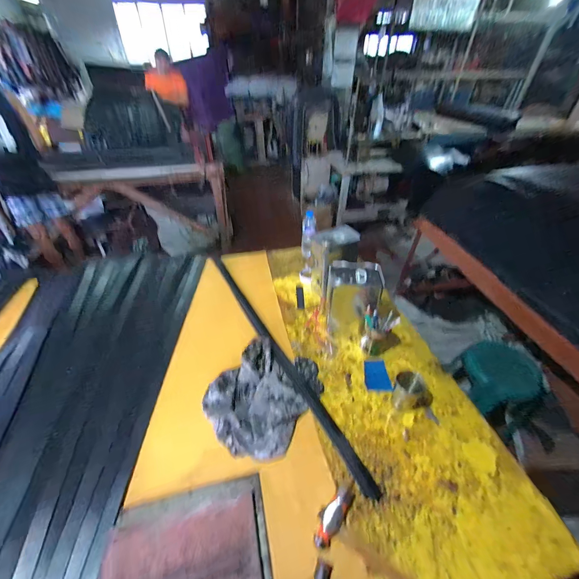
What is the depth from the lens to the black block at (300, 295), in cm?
110.0
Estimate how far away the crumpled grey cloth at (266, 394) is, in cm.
75.6
